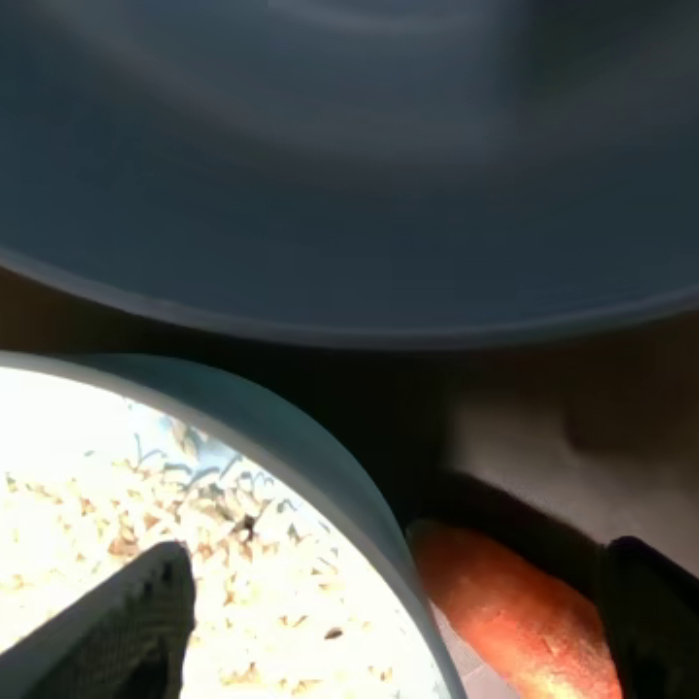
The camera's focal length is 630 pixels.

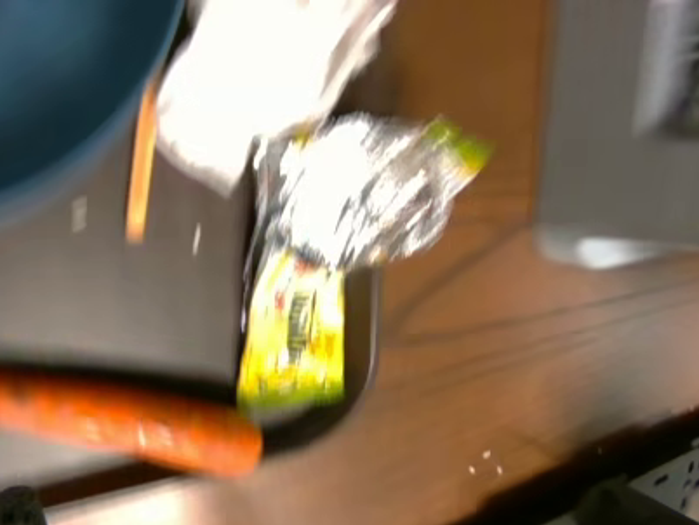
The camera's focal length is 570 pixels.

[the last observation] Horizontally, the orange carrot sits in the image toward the left.
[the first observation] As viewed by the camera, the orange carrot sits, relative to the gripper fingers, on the right.
